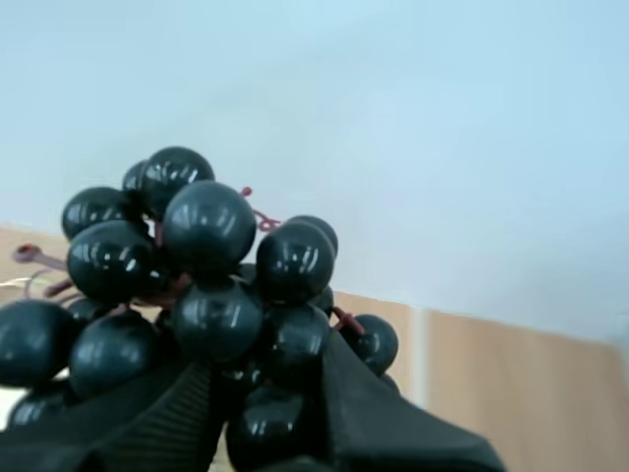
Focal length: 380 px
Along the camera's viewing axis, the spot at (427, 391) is 42.9 centimetres out.
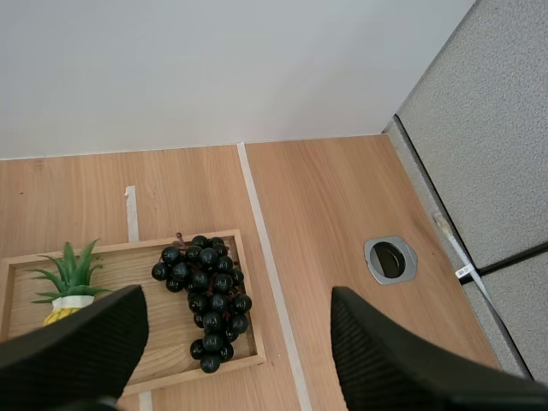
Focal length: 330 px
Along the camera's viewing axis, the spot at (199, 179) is 47.4 centimetres out.
